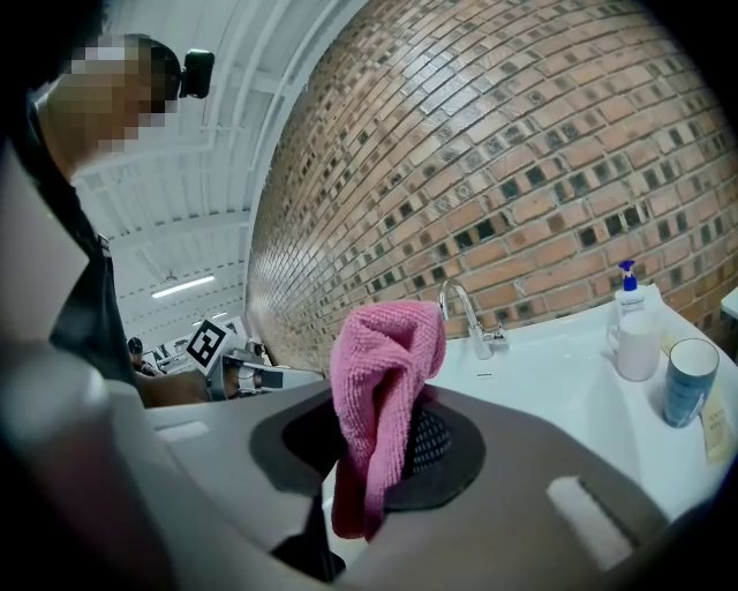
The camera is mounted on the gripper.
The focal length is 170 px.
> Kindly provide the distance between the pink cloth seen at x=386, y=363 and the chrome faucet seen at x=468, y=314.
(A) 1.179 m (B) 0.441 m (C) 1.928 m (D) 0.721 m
(B)
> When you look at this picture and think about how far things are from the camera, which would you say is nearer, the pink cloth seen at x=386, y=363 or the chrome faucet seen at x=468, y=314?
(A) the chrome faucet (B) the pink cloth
(B)
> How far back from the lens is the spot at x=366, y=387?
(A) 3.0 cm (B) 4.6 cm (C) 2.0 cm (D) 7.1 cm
(D)
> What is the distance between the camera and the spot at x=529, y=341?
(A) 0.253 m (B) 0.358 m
(B)
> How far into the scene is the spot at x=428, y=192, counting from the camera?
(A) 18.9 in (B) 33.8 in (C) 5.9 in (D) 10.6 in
(A)
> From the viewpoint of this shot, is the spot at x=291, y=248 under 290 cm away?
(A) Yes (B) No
(A)
